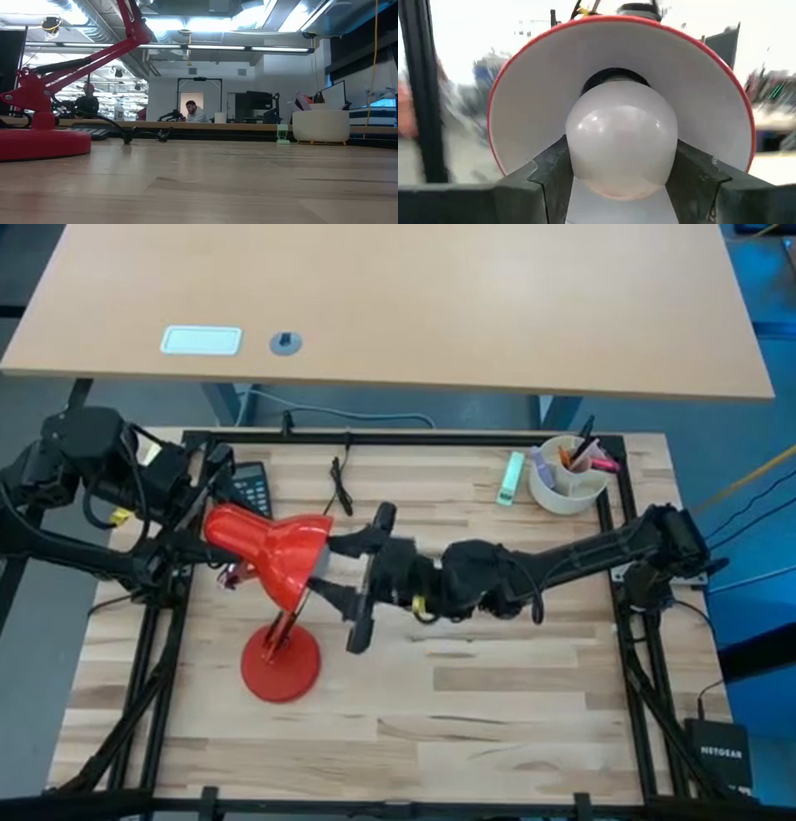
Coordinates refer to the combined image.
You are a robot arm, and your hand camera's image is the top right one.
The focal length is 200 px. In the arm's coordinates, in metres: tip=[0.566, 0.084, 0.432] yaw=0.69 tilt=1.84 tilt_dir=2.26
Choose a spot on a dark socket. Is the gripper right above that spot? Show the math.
Dark socket: pixel (615, 75)
Where the gripper would land: (616, 146)
Offset right in the image ≈ -0.001 m
Offset up in the image ≈ 0.006 m
Image right, in the arm's axes = (cos(yaw), sin(yaw)) = (cos(0.69), sin(0.69)) = (0.771, 0.637)
Image up, in the arm's axes = (-sin(yaw), cos(yaw)) = (-0.637, 0.771)
Move = offset right × image right + offset up × image up = -0.001 × (0.771, 0.637) + 0.006 × (-0.637, 0.771) = (-0.005, 0.004) m
Goal = tip + move = (0.566, 0.084) + (-0.005, 0.004) = (0.561, 0.088) m
Length of the move = √((-0.005)² + 0.004²) = 0.006 m
Lined up (within 0.02 m)? 0.006 < 0.02, so yes
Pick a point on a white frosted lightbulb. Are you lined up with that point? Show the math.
White frosted lightbulb: pixel (622, 138)
Where the gripper would land: (616, 146)
Offset right in the image ≈ 0.000 m
Offset up in the image ≈ -0.028 m (measured in the arm's xy plane; from this camera angle, the point appears above the landing spot)
Image right, in the arm's axes = (cos(yaw), sin(yaw)) = (cos(0.69), sin(0.69)) = (0.771, 0.637)
Image up, in the arm's axes = (-sin(yaw), cos(yaw)) = (-0.637, 0.771)
Move = offset right × image right + offset up × image up = 0.000 × (0.771, 0.637) + (-0.028) × (-0.637, 0.771) = (0.018, -0.022) m
Goal = tip + move = (0.566, 0.084) + (0.018, -0.022) = (0.584, 0.062) m
Length of the move = √(0.018² + (-0.022)²) = 0.028 m
Lined up (within 0.02 m)? 0.028 ≥ 0.02, so no
